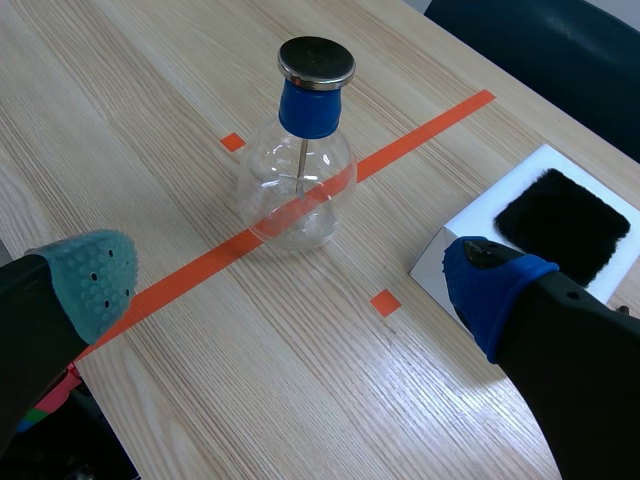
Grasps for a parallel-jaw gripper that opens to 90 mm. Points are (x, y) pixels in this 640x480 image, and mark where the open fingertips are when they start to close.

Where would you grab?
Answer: [[262, 79], [360, 120]]

